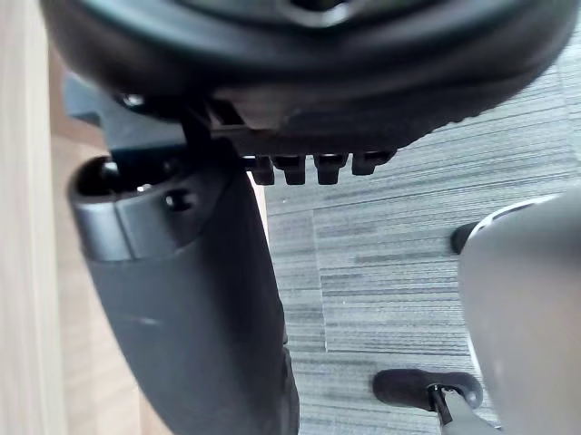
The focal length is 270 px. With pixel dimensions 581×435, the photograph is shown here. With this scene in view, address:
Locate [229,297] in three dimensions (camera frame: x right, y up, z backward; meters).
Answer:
(-0.015, -0.017, -0.061)

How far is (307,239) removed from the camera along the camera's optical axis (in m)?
0.62

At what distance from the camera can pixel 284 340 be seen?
0.337 feet

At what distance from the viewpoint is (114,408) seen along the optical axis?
0.56 metres

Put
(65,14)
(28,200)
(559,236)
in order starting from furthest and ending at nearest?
1. (28,200)
2. (559,236)
3. (65,14)

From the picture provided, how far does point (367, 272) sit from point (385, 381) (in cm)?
21.7

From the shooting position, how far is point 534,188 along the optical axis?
1.590 ft

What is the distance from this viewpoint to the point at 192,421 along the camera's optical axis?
0.07m

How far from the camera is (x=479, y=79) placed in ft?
0.15

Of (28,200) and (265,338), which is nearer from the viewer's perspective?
(265,338)

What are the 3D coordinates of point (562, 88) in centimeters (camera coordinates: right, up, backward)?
(47.5, 23.9, -47.8)

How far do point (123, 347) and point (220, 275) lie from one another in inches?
1.11

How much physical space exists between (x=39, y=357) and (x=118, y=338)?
243 millimetres

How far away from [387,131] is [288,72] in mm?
31

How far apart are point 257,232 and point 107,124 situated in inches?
1.55

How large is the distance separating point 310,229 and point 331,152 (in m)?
0.54

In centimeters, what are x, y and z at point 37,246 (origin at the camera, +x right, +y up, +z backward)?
(-21.9, -2.1, -22.9)

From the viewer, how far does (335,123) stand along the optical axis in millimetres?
57

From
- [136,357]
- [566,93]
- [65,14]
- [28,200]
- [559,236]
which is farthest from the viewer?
[566,93]

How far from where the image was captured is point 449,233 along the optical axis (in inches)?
20.69

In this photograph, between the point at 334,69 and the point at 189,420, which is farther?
the point at 189,420

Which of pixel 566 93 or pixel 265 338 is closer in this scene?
pixel 265 338

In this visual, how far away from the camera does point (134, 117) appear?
0.05 m
